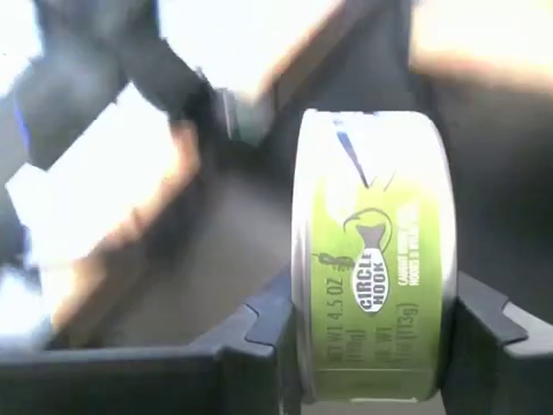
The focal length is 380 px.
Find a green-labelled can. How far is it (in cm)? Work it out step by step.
Location: (375, 254)
Edge pixels: (292, 255), (455, 255)
Size in pixels = 455 - 292 = 163 px
True size ≈ 3.3 cm
Depth = focal length * true size / size in pixels = 380 * 3.3 / 163 = 7.7 cm
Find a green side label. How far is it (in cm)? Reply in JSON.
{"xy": [375, 287], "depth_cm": 7.3}
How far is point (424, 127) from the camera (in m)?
0.087
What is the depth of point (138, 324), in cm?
45.3
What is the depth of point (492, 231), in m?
0.320
